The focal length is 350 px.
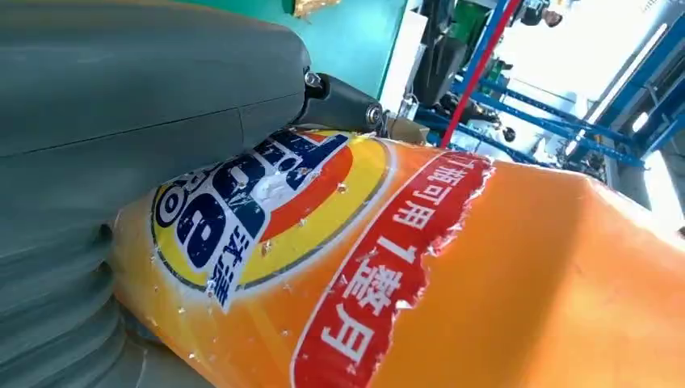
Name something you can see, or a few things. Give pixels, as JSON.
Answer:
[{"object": "bottle", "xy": [421, 267]}]

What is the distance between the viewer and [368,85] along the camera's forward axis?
2.602 ft
